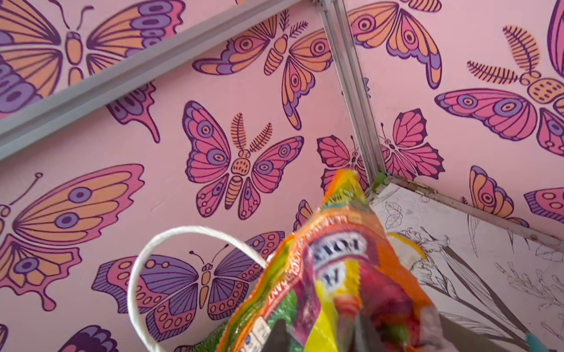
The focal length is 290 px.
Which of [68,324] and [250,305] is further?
[68,324]

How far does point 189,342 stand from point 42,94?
0.409m

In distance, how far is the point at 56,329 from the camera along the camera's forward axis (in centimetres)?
42.9

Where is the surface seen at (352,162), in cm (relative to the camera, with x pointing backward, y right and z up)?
(-63.3, 15.7, 2.8)

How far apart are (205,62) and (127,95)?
0.351ft

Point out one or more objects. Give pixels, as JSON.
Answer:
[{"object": "white cord handle", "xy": [131, 300]}]

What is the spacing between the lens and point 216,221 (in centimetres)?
50.3

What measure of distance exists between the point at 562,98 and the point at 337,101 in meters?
0.347

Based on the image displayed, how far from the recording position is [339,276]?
94 mm

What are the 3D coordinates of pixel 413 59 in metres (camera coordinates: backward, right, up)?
(-0.433, 0.206, 0.172)

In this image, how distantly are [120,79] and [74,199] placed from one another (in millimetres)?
150

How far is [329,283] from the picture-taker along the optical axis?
94mm

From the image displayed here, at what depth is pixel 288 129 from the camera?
0.526m

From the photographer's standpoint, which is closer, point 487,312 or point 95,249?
point 487,312

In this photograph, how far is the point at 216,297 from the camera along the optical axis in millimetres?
544

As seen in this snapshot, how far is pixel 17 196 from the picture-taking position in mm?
371

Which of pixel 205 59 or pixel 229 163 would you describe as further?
pixel 229 163

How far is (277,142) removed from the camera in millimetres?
522
